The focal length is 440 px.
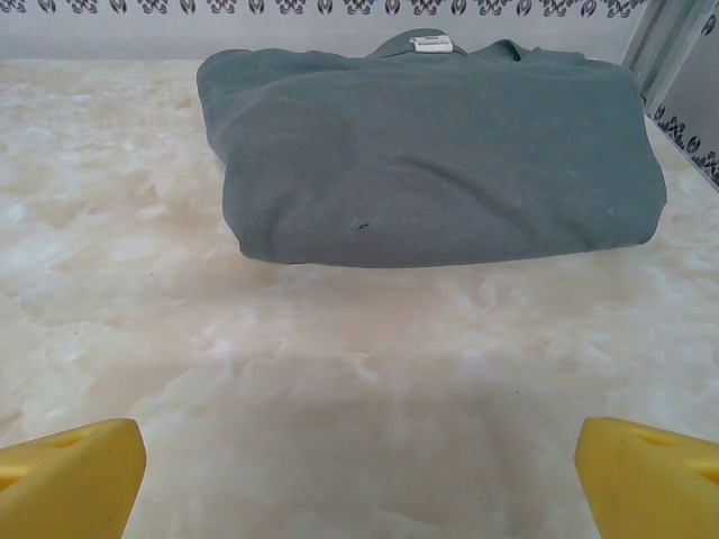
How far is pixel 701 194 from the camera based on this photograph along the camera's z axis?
283 millimetres

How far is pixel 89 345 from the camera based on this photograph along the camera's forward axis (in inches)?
7.82

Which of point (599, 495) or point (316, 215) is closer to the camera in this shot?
point (599, 495)

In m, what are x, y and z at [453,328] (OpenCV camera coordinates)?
(0.044, 0.026, 0.209)

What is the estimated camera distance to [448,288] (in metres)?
0.226

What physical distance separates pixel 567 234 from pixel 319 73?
0.165 meters

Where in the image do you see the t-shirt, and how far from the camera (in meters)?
[433, 152], 0.227 meters

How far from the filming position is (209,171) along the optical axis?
11.32 inches

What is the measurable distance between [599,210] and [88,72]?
1.362ft

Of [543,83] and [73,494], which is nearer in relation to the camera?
[73,494]

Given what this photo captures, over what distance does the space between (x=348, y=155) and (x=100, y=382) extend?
0.500 feet

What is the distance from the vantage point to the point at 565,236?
0.230 meters

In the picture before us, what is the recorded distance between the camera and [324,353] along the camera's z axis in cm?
19.9

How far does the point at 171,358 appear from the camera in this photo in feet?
0.640

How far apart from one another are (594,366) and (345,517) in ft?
0.415

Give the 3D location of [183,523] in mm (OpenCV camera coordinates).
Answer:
(-61, 87, 152)

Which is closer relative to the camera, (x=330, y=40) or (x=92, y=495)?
(x=92, y=495)

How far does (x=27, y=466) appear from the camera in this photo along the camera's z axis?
0.070 m
